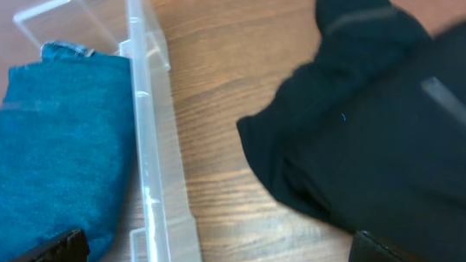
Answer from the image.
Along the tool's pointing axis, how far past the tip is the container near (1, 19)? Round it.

Around 31 cm.

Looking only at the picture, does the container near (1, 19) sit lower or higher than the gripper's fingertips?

Higher.

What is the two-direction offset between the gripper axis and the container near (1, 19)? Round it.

Left by 27 cm, up by 6 cm.

